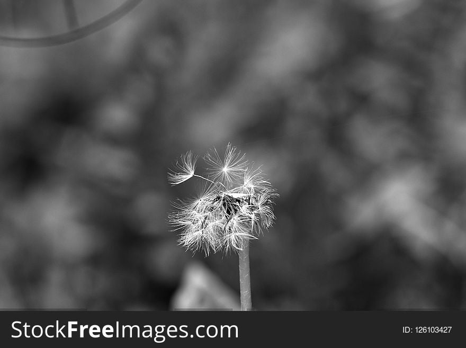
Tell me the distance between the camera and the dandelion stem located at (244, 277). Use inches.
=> 9.0
